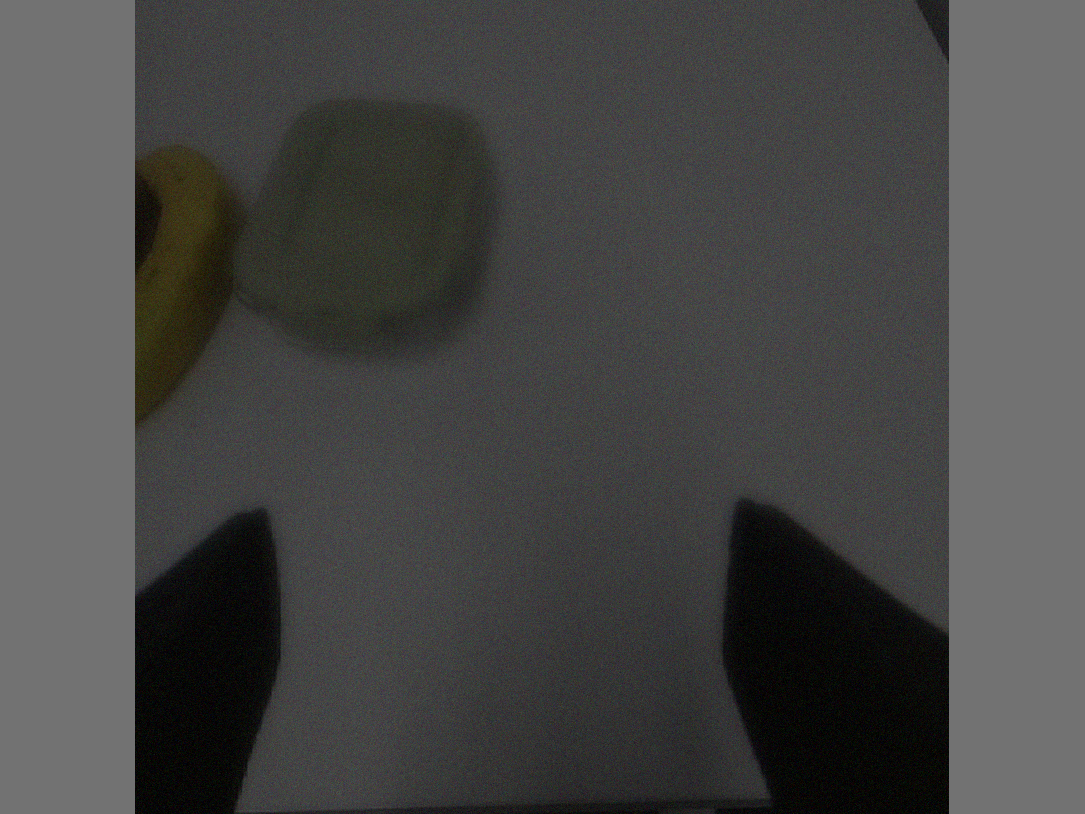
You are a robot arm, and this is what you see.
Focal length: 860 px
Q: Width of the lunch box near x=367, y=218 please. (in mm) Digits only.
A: 109
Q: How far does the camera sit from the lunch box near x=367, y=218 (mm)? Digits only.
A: 402
